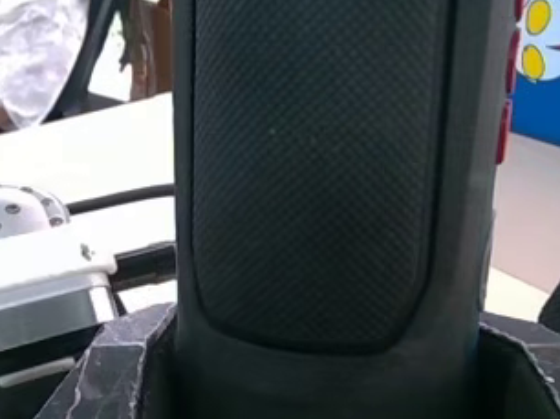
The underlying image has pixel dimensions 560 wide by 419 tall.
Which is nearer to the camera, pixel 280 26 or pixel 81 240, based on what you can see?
pixel 280 26

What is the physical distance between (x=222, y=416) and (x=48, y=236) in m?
0.114

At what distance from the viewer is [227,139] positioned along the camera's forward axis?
0.225 feet

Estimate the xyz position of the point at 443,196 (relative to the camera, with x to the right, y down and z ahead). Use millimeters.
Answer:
(15, -1, 67)

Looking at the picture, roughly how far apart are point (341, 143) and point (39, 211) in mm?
205

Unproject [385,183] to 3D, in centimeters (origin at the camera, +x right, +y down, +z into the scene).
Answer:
(1.0, -0.2, 6.6)

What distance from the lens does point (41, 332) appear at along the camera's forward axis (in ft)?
0.523

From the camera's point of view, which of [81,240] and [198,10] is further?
[81,240]

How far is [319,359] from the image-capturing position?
71mm

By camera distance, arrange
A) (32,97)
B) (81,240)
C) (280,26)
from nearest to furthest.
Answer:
(280,26)
(81,240)
(32,97)

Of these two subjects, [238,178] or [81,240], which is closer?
[238,178]

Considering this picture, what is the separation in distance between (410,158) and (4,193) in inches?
8.69

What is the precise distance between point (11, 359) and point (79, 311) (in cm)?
1.8

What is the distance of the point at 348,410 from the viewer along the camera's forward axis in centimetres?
7.2

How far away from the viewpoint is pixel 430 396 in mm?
74

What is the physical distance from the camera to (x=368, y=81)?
0.065 metres

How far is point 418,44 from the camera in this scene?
0.064 m

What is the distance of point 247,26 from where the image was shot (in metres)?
0.066

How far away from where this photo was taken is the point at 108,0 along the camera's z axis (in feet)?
4.362

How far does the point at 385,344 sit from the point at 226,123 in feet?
0.087

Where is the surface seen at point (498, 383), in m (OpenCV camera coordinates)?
(0.024, 0.019, 0.079)

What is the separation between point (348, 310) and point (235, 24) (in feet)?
0.095

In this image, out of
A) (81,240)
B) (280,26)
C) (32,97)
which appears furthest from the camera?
(32,97)
